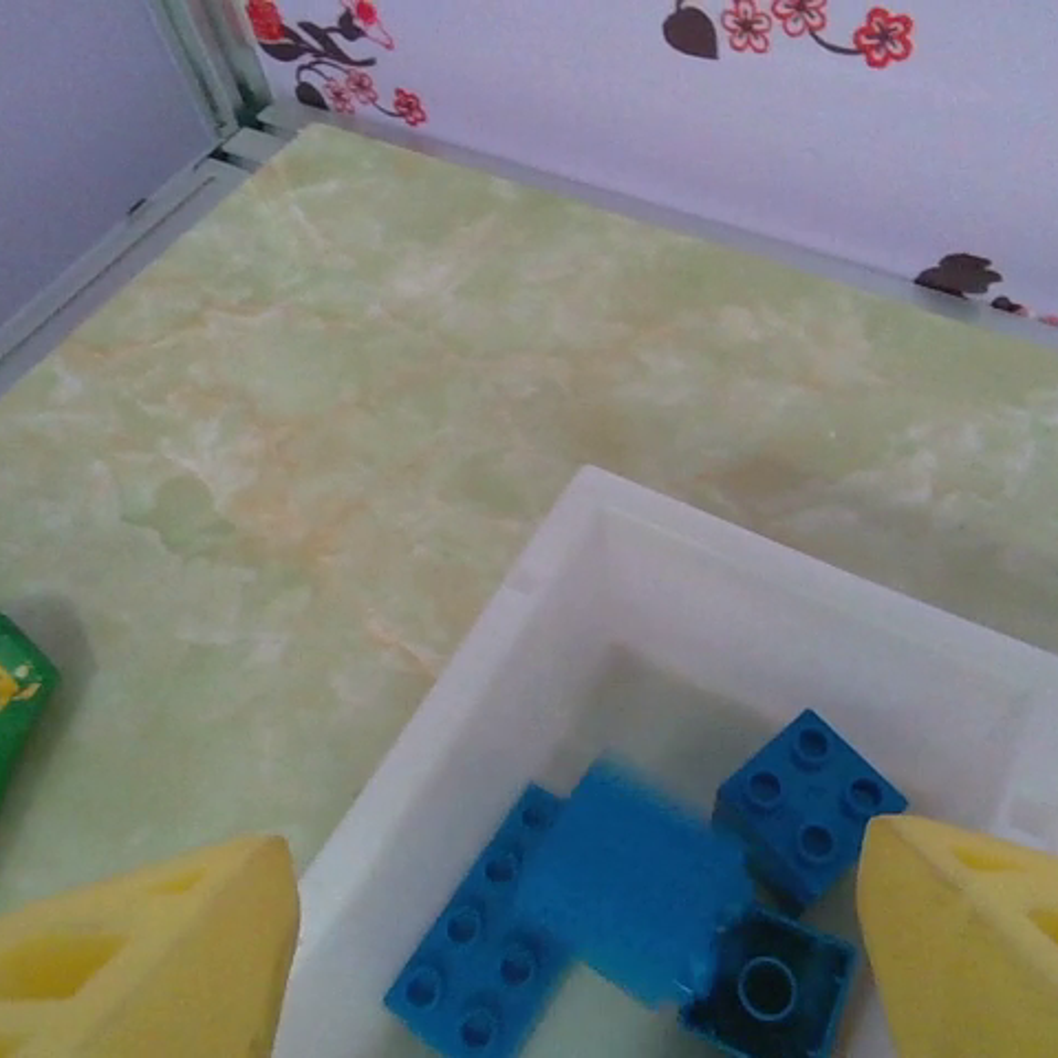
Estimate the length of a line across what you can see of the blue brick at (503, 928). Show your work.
Actual span ≈ 3.2 cm
Endpoints: (455, 896), (564, 970)
Apparent span = √((564 − 455)² + (970 − 896)²) = 132 px
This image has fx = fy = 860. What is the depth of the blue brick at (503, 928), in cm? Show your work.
Depth = focal length × actual span / apparent span = 860 × 3.2 / 132 = 20.8 cm
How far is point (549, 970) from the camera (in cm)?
20.3
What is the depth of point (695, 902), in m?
0.19
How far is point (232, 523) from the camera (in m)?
0.31
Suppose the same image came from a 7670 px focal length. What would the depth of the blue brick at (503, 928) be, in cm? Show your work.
Depth = focal length × actual span / apparent span = 7670 × 3.2 / 132 = 185.9 cm
